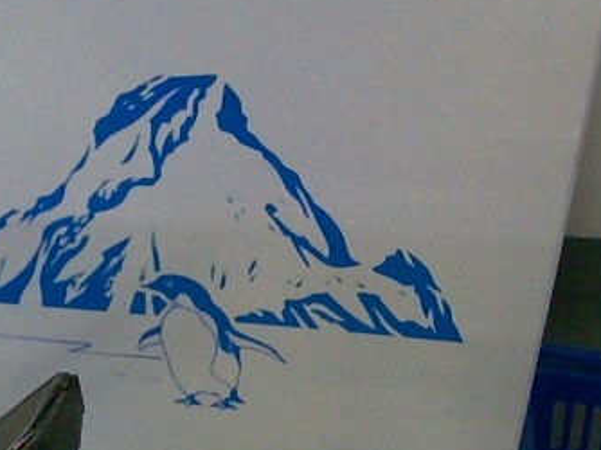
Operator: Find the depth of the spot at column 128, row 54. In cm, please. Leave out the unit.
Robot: 29.0
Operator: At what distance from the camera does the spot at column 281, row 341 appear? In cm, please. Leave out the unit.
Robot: 34.5
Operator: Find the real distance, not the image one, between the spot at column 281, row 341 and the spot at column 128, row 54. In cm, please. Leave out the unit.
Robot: 14.9
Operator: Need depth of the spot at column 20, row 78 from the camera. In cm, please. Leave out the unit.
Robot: 30.2
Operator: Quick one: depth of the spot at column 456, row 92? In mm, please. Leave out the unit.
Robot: 277
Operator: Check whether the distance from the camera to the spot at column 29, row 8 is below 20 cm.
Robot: no
